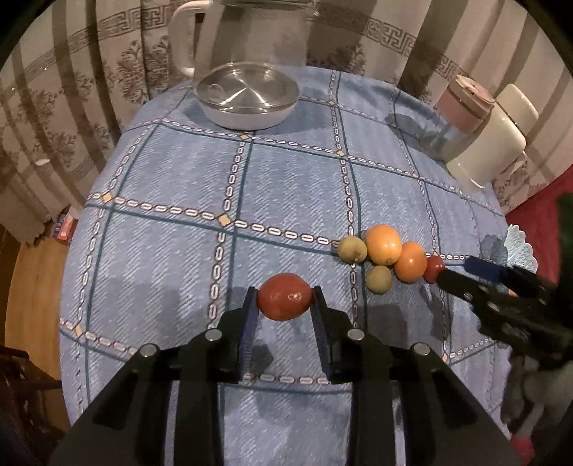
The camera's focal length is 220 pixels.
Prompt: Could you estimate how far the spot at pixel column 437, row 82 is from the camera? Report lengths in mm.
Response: 297 millimeters from the camera.

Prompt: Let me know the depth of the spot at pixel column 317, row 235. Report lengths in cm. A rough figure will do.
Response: The depth is 21 centimeters.

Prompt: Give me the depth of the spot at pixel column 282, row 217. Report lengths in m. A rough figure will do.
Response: Its depth is about 0.21 meters.

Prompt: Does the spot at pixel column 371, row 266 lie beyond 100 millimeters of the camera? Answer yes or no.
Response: Yes.

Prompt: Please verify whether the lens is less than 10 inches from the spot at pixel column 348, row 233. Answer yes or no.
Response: Yes.

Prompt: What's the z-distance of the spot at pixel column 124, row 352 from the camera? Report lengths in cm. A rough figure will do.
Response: That's 13 centimeters.

